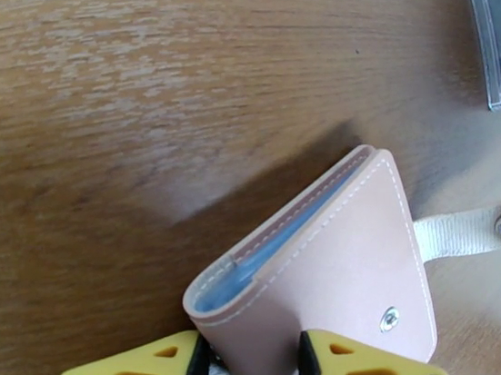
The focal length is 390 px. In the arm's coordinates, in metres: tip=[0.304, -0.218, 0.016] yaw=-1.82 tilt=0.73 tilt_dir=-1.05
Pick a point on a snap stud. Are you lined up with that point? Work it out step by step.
Snap stud: pixel (388, 317)
Where the gripper would land, going straight down: (269, 338)
Error right in the image ≈ 0.046 m
Error up in the image ≈ -0.006 m, after correcting for the viewing angle (in raw pixels, the point is above the landing spot)
Image right, in the arm's axes = (cos(yaw), sin(yaw)) = (cos(-1.82), sin(-1.82)) = (-0.247, -0.969)
Image up, in the arm's axes = (-sin(yaw), cos(yaw)) = (0.969, -0.247)
Move = error right * image right + error up * image up = 0.046 * (-0.247, -0.969) + (-0.006) * (0.969, -0.247) = (-0.017, -0.043) m
New position = tip + move = (0.304, -0.218) + (-0.017, -0.043) = (0.287, -0.261) m
Length of the move = sqrt((-0.017)^2 + (-0.043)^2) = 0.046 m
Lined up (within 0.02 m)? 0.046 >= 0.02, so no
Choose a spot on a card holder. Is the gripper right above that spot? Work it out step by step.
Card holder: pixel (329, 273)
Where the gripper would land, going straight down: (269, 338)
Error right in the image ≈ 0.016 m
Error up in the image ≈ 0.017 m
Image right, in the arm's axes = (cos(yaw), sin(yaw)) = (cos(-1.82), sin(-1.82)) = (-0.247, -0.969)
Image up, in the arm's axes = (-sin(yaw), cos(yaw)) = (0.969, -0.247)
Move = error right * image right + error up * image up = 0.016 * (-0.247, -0.969) + 0.017 * (0.969, -0.247) = (0.013, -0.020) m
New position = tip + move = (0.304, -0.218) + (0.013, -0.020) = (0.317, -0.238) m
Length of the move = sqrt(0.013^2 + (-0.020)^2) = 0.024 m
Lined up (within 0.02 m)? 0.024 >= 0.02, so no
